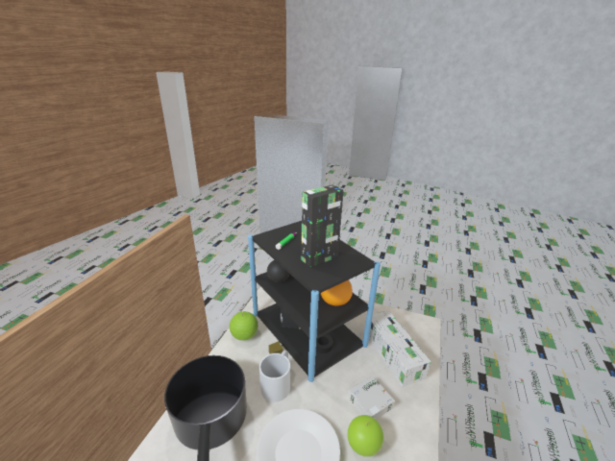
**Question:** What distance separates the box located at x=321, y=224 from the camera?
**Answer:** 770 mm.

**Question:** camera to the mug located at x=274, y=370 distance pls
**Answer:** 863 mm.

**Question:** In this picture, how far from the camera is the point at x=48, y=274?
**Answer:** 2312 mm.

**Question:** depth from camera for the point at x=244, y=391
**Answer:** 744 mm.

